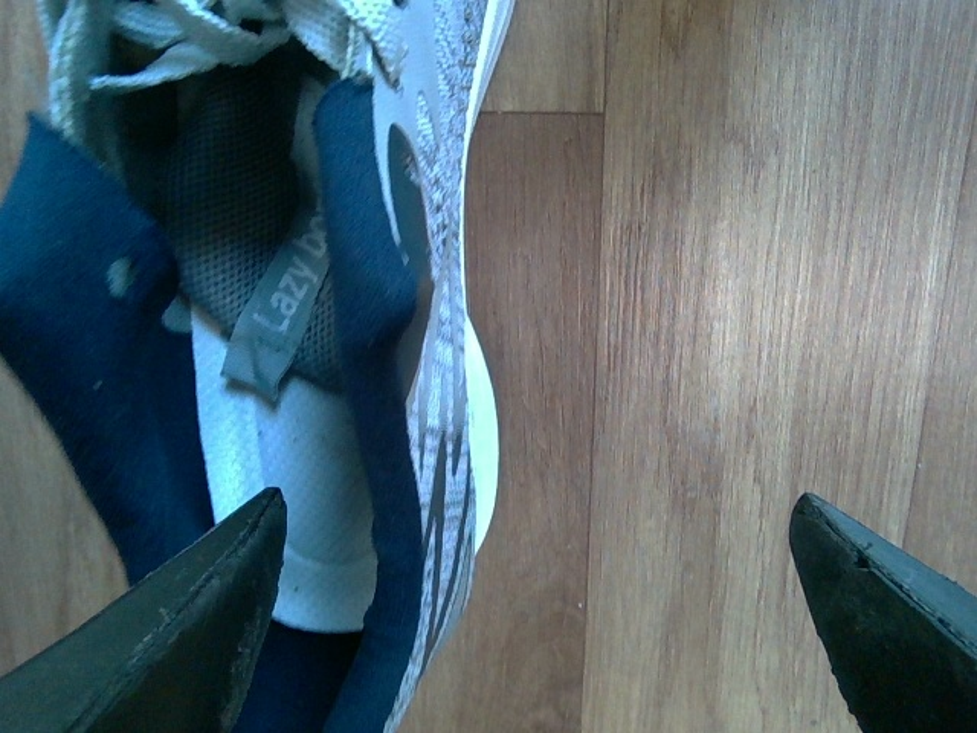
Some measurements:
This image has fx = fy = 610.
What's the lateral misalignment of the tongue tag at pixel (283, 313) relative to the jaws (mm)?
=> left by 55
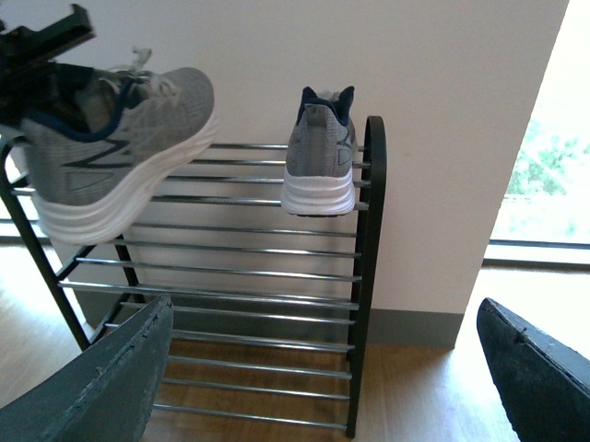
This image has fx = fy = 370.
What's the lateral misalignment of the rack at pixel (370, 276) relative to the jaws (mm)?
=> right by 90
